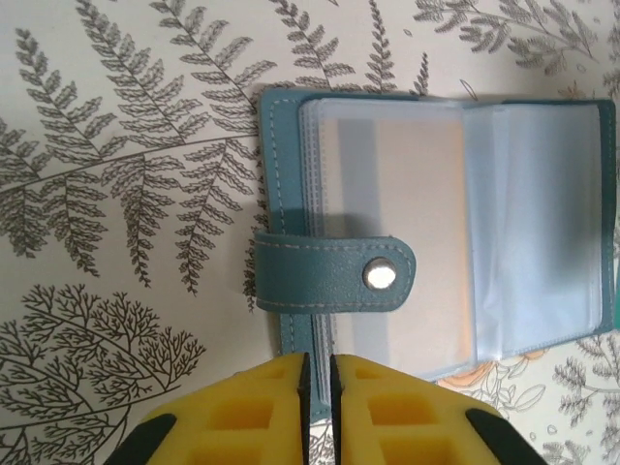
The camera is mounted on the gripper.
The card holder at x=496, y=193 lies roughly 94 mm from the fingertips.
